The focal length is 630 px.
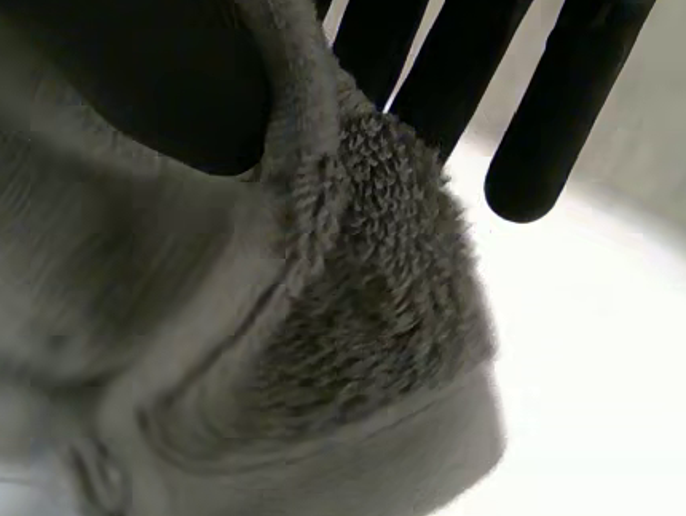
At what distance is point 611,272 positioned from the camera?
1.496 ft

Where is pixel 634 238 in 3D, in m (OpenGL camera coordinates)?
(0.251, 0.017, -0.546)

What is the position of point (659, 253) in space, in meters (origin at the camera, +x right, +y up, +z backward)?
(0.271, 0.005, -0.543)

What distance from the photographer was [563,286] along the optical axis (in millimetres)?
398

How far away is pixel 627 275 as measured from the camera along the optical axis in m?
0.465

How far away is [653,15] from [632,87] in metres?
0.069

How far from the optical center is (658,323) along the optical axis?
41.9 centimetres

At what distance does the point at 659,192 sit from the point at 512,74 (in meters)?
0.198

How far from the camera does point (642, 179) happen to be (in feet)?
2.138

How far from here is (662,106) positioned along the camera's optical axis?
61.3 cm

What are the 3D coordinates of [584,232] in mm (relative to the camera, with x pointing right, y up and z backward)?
(192, 21, -503)

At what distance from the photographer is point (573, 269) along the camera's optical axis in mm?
430

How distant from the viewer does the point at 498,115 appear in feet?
2.132

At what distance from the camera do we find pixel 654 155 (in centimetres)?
63.7
